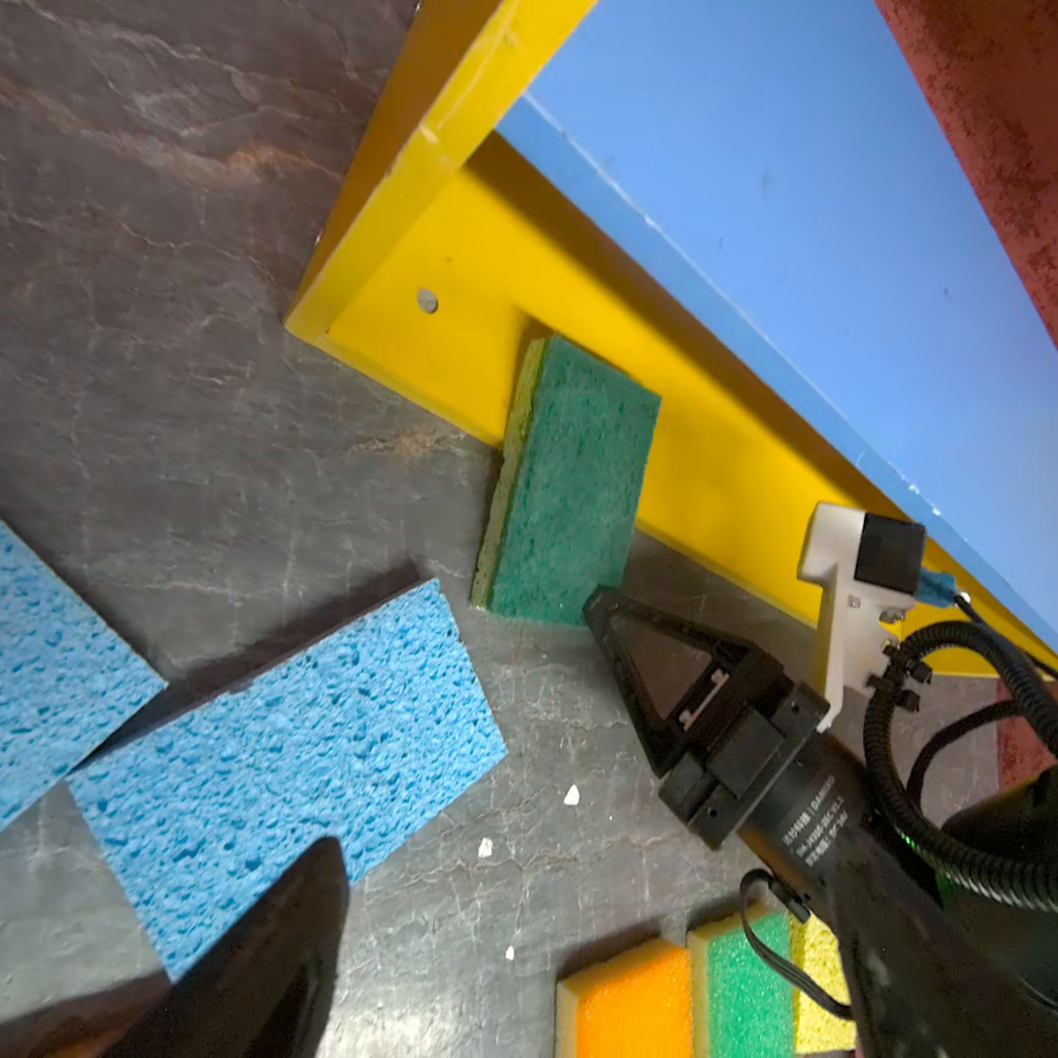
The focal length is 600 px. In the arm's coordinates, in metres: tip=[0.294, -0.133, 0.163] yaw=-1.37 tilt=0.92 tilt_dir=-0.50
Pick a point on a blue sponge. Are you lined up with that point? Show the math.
Blue sponge: at (350, 743)
Going straight down, the gripper lands at: (307, 754)
Gap right in the image: about 0.015 m
Gap up in the image: about 0.002 m
Image right, in the arm's axes = (cos(yaw), sin(yaw)) = (cos(-1.37), sin(-1.37)) = (0.199, -0.980)
Image up, in the arm's axes = (-sin(yaw), cos(yaw)) = (0.980, 0.199)
Move = gap right * image right + gap up * image up = 0.015 * (0.199, -0.980) + 0.002 * (0.980, 0.199) = (0.005, -0.014) m
Target = tip + move = (0.294, -0.133) + (0.005, -0.014) = (0.299, -0.147) m
Distance to move = sqrt(0.005^2 + (-0.014)^2) = 0.015 m
Lined up (within 0.02 m)? 0.015 < 0.02, so yes
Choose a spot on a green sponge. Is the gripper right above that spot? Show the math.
Green sponge: at (579, 424)
Going straight down, the gripper lands at: (307, 754)
Gap right in the image: about 0.103 m
Gap up in the image: about 0.127 m
Image right, in the arm's axes = (cos(yaw), sin(yaw)) = (cos(-1.37), sin(-1.37)) = (0.199, -0.980)
Image up, in the arm's axes = (-sin(yaw), cos(yaw)) = (0.980, 0.199)
Move = gap right * image right + gap up * image up = 0.103 * (0.199, -0.980) + 0.127 * (0.980, 0.199) = (0.145, -0.076) m
Target = tip + move = (0.294, -0.133) + (0.145, -0.076) = (0.439, -0.209) m
Distance to move = sqrt(0.145^2 + (-0.076)^2) = 0.164 m
Lined up (within 0.02 m)? 0.164 >= 0.02, so no
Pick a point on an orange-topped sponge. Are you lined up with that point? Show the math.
Orange-topped sponge: at (626, 1004)
Going straight down, the gripper lands at: (307, 754)
Gap right in the image: about 0.142 m
Gap up in the image: about -0.114 m
Image right, in the arm's axes = (cos(yaw), sin(yaw)) = (cos(-1.37), sin(-1.37)) = (0.199, -0.980)
Image up, in the arm's axes = (-sin(yaw), cos(yaw)) = (0.980, 0.199)
Move = gap right * image right + gap up * image up = 0.142 * (0.199, -0.980) + (-0.114) * (0.980, 0.199) = (-0.083, -0.162) m
Target = tip + move = (0.294, -0.133) + (-0.083, -0.162) = (0.211, -0.295) m
Distance to move = sqrt((-0.083)^2 + (-0.162)^2) = 0.182 m
Lined up (within 0.02 m)? 0.182 >= 0.02, so no
